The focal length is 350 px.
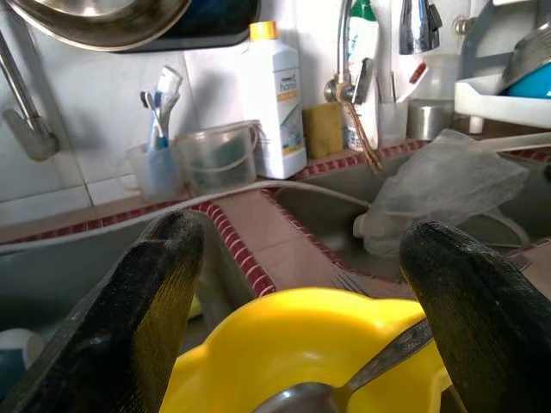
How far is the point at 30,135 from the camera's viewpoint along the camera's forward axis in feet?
1.399

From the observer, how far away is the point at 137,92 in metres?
0.519

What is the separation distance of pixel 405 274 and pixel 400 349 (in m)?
0.078

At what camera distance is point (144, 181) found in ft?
1.675

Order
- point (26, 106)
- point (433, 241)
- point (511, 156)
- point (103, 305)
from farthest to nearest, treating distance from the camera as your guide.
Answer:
point (511, 156) > point (26, 106) > point (433, 241) > point (103, 305)

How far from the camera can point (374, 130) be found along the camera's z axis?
0.618m

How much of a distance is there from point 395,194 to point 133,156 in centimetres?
41.3

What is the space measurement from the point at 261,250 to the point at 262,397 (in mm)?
190

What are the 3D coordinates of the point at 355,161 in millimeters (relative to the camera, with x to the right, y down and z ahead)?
(141, -76, 612)

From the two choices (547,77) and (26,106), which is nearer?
(26,106)

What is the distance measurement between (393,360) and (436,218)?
0.417m

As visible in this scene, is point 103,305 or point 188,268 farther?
point 188,268

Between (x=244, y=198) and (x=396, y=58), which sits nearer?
(x=244, y=198)

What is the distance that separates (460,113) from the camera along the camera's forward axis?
64.2cm

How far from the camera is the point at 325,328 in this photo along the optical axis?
7.98 inches

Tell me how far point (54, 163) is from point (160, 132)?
17.2 centimetres

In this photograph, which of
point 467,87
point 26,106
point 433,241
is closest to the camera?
point 433,241

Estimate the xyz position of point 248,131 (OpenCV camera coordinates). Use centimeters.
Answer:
(-4.0, -10.5, 49.9)

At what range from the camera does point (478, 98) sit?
0.599 metres

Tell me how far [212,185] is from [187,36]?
0.703 feet

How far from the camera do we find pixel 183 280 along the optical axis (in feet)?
0.277

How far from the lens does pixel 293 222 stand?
0.417 meters

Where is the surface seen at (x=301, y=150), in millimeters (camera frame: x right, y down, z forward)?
(42, -88, 563)
